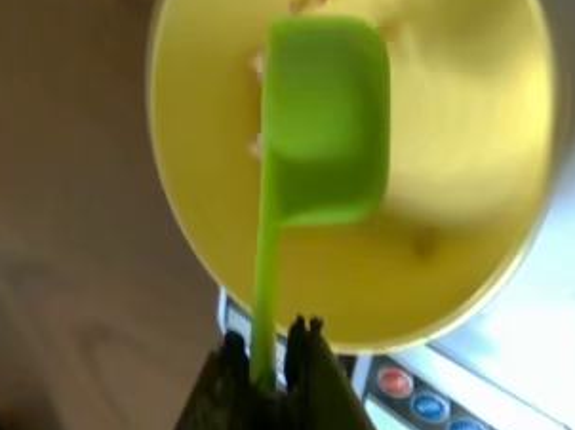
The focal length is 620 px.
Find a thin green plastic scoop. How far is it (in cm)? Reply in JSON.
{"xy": [326, 54], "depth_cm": 11.3}
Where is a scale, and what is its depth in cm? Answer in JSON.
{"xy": [492, 402], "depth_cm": 19.4}
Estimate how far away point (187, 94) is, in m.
0.19
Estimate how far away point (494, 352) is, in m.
0.19
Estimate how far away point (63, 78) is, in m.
0.37
